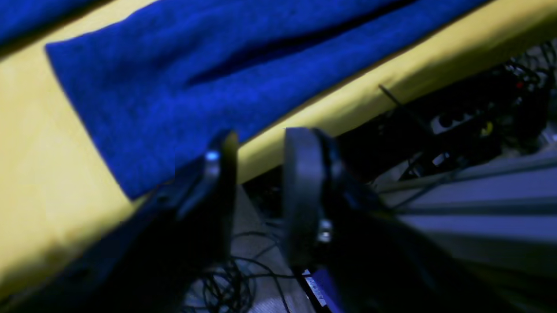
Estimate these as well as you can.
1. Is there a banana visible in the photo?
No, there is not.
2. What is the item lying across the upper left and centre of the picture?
It is a piece of blue fabric.
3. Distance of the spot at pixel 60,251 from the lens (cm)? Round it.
15 cm.
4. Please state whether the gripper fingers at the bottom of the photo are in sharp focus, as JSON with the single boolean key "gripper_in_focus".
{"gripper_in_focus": false}
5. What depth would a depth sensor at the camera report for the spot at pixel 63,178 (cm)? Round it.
15 cm.
